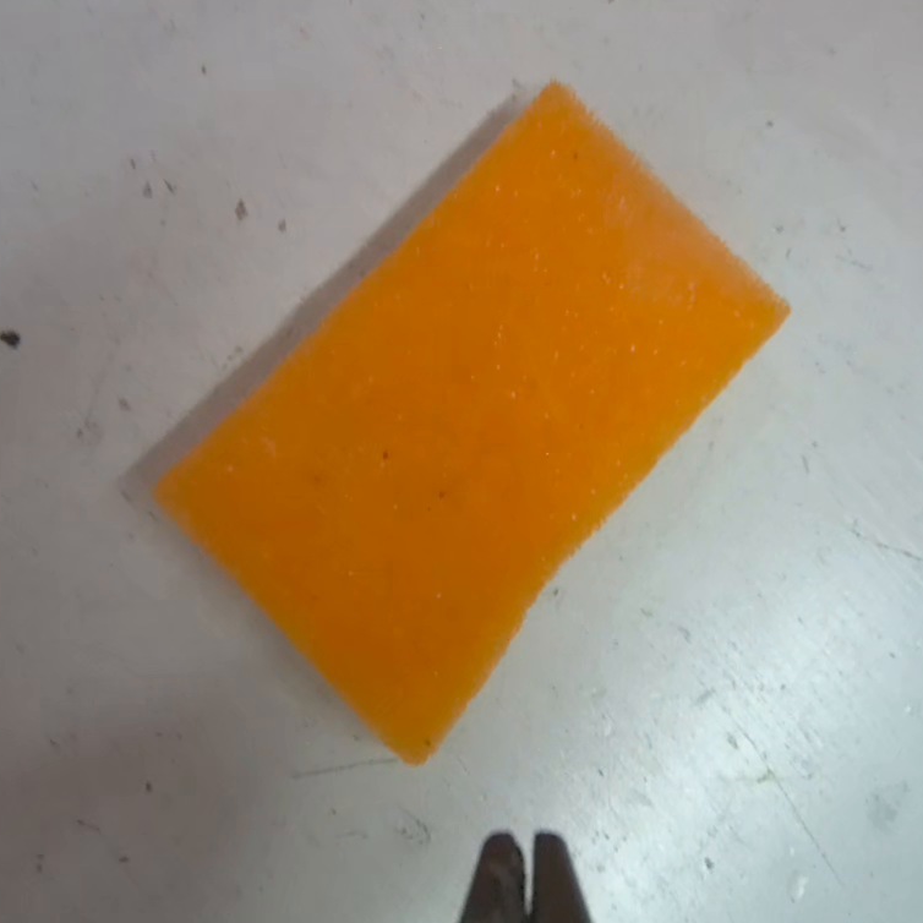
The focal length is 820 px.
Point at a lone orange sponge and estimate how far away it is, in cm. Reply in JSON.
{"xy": [470, 424], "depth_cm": 16.2}
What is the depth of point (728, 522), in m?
0.185
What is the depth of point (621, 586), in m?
0.179
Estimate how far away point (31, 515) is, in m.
0.166
